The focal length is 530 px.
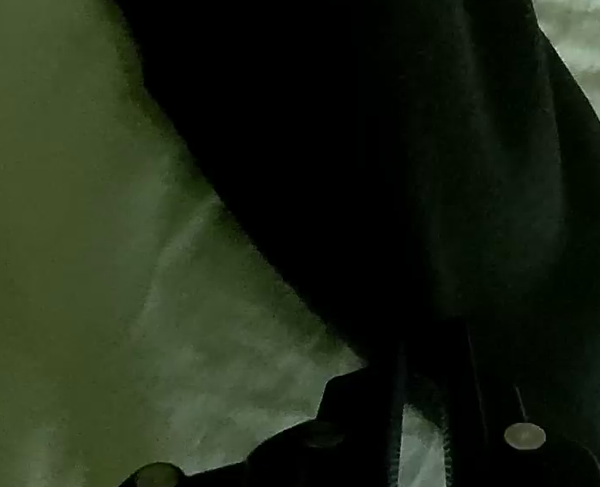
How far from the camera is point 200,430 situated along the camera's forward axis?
5.60 inches

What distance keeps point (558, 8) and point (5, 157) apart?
265 mm

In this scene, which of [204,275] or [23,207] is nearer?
[23,207]

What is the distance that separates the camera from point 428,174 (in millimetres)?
139

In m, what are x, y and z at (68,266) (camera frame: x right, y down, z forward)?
(-0.060, 0.007, 0.127)

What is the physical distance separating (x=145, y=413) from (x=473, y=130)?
0.123 m

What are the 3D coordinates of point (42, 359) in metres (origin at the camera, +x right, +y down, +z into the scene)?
(-0.067, 0.030, 0.122)

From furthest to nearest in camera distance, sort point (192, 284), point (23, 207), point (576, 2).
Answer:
point (576, 2)
point (192, 284)
point (23, 207)

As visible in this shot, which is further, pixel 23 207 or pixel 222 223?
pixel 222 223

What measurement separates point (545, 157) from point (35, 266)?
0.547ft

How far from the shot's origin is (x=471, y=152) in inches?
5.83

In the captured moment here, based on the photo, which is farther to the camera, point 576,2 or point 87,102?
point 576,2

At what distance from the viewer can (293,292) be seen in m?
0.159

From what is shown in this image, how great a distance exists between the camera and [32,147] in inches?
4.81

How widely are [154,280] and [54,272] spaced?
0.090ft

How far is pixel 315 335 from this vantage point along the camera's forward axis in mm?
162

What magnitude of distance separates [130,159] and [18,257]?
40 millimetres

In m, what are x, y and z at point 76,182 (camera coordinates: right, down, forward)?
(-0.058, -0.014, 0.129)

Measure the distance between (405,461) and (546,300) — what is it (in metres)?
0.079

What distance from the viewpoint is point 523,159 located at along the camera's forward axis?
16.6cm

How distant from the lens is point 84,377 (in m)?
0.127

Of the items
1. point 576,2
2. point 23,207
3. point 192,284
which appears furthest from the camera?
point 576,2

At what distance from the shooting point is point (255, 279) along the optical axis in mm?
154
